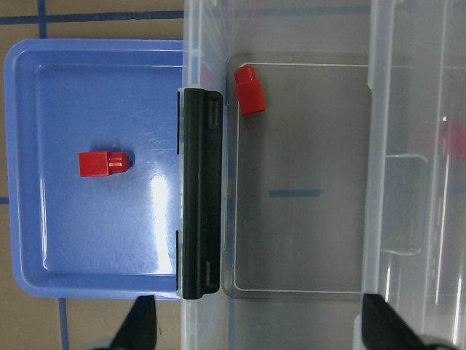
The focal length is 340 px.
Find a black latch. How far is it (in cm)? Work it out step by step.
Position in the image: (202, 112)
Edges: (202, 90), (202, 295)
Size in the image = 295 − 90 = 205 px
Real size ≈ 17.6 cm
Distance = focal length × real size / size in the image = 340 × 17.6 / 205 = 29.2 cm
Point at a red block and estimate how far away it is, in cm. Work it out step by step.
Position in the image: (104, 163)
Edges: (103, 151), (105, 175)
Size in the image = √((105 − 103)² + (175 − 151)²) = 24 px
Real size ≈ 3.0 cm
Distance = focal length × real size / size in the image = 340 × 3.0 / 24 = 42.5 cm
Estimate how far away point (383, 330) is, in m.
0.124
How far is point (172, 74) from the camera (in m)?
0.447
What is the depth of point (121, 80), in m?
0.448
